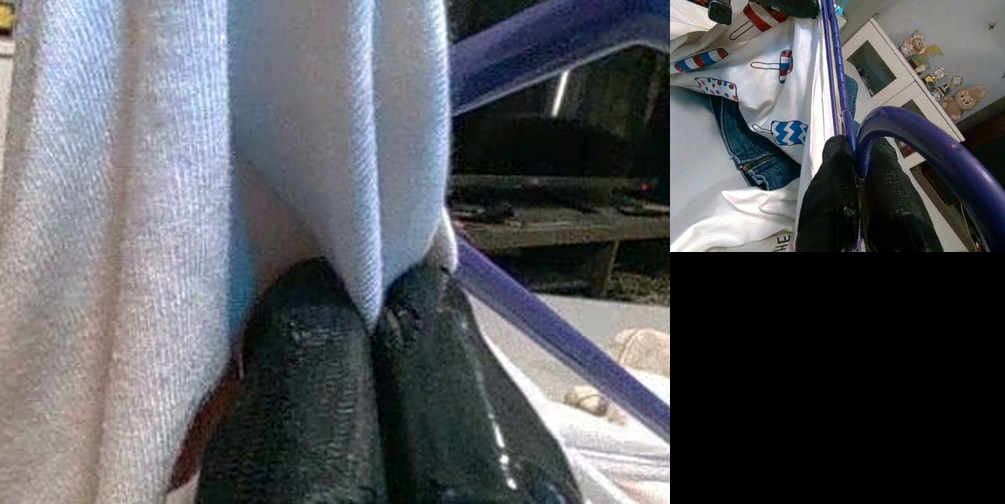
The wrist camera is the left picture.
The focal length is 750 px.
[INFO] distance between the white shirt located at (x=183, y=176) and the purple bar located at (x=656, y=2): 5.8cm
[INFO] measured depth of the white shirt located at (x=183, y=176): 7.0cm
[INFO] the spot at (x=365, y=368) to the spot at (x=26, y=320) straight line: 3.5cm
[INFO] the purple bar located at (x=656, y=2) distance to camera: 8.6cm
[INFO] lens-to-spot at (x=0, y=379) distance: 7.6cm
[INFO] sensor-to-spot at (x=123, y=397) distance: 7.1cm
